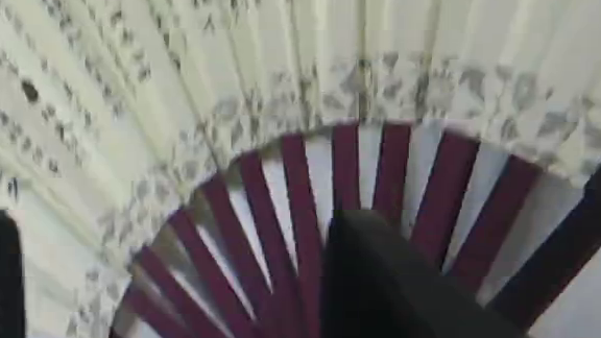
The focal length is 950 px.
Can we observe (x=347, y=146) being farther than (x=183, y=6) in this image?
No

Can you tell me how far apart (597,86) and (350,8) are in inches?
3.17

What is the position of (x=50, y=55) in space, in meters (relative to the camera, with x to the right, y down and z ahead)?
(-0.104, -0.047, 0.387)

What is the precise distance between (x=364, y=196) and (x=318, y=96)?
36 mm

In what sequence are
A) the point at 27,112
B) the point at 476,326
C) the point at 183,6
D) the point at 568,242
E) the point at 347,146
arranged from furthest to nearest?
the point at 27,112 → the point at 183,6 → the point at 347,146 → the point at 568,242 → the point at 476,326

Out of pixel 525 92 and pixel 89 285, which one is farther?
pixel 89 285

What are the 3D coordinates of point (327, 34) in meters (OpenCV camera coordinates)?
(0.009, -0.044, 0.310)

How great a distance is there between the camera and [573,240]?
0.816 ft

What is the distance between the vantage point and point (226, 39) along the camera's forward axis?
334 mm

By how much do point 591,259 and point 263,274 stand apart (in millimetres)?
100

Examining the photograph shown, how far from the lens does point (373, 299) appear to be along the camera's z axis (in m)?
0.098

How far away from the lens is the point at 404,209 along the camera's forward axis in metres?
0.288

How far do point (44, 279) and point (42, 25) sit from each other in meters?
0.106

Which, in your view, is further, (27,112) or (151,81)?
(27,112)

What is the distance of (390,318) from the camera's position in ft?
0.305

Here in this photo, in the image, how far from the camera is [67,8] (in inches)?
15.11

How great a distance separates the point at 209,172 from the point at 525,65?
0.113m

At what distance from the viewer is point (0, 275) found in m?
0.103

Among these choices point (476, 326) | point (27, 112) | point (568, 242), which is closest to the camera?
point (476, 326)

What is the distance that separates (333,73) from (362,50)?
0.012m

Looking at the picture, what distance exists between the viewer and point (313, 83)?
1.022 ft

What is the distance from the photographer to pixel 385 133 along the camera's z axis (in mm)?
292

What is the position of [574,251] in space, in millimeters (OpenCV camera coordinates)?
(65, 19, 247)
